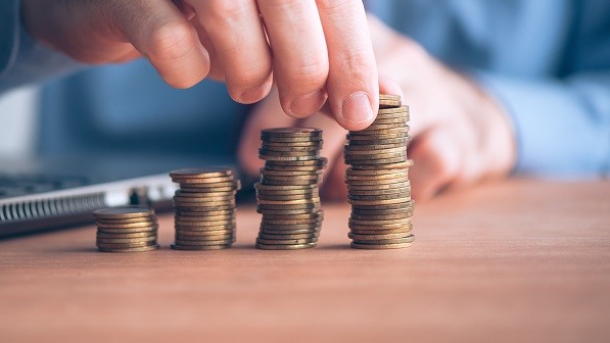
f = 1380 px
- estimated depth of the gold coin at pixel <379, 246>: 49.4 cm
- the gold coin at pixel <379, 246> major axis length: 2.2 cm
